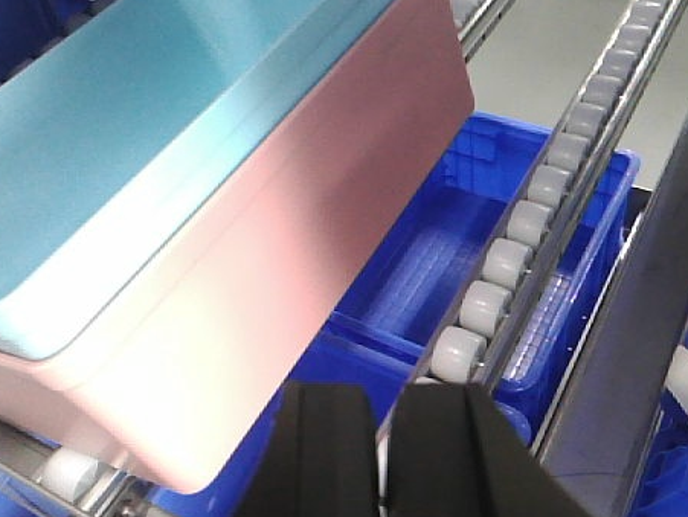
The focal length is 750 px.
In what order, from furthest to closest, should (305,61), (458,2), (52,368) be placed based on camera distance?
(458,2) → (305,61) → (52,368)

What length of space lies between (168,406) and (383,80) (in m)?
0.192

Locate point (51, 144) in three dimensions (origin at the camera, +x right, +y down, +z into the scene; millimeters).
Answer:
(-134, -53, 355)

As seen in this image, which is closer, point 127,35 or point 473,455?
point 473,455

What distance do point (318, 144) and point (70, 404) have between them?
0.503 feet

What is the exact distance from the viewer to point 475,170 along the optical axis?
121.1 cm

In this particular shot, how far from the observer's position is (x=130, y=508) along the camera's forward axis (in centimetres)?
40.6

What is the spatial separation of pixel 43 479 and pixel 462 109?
0.314 meters

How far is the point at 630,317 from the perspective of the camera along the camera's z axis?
0.377 metres

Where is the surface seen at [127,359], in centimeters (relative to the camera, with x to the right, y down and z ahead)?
(-8.2, 3.8, 29.4)

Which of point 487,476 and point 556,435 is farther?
point 556,435

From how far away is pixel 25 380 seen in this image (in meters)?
0.295

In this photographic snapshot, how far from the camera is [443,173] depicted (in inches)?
47.64

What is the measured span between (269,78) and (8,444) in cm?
25.5

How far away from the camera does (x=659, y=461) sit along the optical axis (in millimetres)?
750

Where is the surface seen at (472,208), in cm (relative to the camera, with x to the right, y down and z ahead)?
(20.8, -8.2, 121.4)

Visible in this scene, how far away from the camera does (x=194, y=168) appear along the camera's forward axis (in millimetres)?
300

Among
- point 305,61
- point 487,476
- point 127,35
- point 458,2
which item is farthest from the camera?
point 458,2

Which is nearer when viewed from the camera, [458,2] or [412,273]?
[458,2]

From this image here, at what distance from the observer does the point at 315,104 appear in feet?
1.139

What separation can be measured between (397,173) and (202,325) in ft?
0.498

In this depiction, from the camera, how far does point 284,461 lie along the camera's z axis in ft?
0.300

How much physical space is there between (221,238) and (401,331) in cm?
68.3
